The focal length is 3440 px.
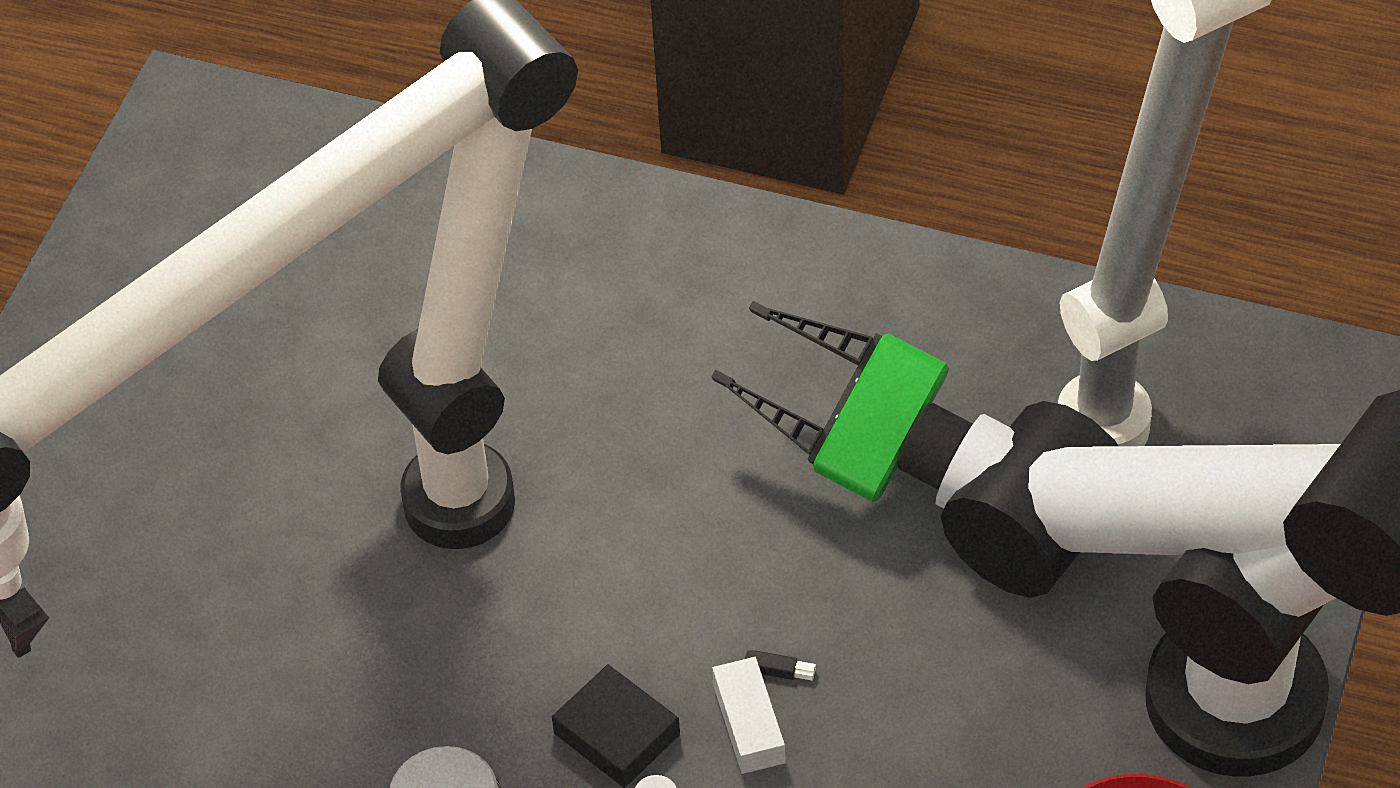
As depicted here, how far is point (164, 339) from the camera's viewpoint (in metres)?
2.433

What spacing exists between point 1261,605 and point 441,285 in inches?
26.17

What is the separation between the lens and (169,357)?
9.746 ft

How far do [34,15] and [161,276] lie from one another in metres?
1.815

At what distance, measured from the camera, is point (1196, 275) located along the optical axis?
3847mm

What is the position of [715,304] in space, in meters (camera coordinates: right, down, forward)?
(0.013, -0.078, 2.984)

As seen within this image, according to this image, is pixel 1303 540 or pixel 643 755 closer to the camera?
pixel 1303 540

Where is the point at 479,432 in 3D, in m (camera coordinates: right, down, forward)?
(-0.176, 0.031, 2.739)

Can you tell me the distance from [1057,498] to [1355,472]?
351 millimetres

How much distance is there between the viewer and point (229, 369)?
2.960 m

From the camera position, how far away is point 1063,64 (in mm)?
4047

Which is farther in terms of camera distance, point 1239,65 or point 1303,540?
point 1239,65

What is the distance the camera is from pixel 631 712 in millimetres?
2703

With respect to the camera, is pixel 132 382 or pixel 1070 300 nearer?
pixel 1070 300

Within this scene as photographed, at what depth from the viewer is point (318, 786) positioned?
270.5cm

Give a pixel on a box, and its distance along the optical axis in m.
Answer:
(616,725), 2.697 m

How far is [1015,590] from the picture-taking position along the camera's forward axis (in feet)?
9.055

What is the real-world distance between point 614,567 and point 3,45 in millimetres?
1617
